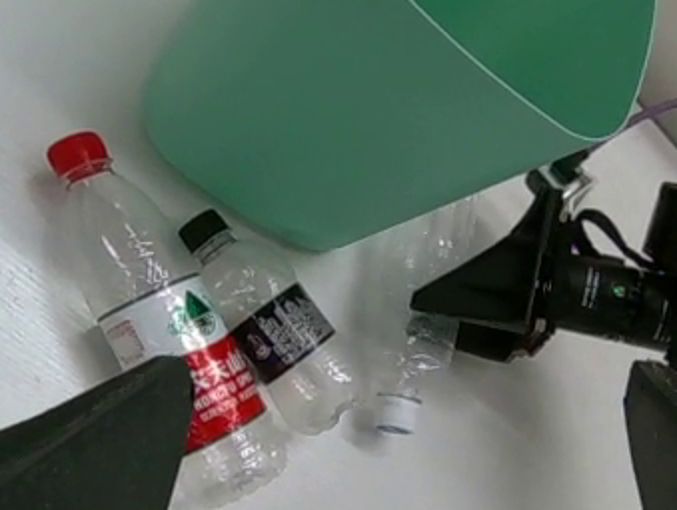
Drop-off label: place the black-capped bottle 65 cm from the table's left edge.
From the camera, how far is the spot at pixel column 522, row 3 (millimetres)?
About 517 mm.
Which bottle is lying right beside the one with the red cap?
The smaller bottle with the black cap is next to it.
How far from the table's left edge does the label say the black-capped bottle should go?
The label says it should go 65 cm from the left edge.
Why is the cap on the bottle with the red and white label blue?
It isn't blue; that cap is red.
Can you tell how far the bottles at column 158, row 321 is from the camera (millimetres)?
About 444 mm.
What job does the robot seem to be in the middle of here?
It seems to be picking up empty plastic bottles, perhaps to put them in the bin.
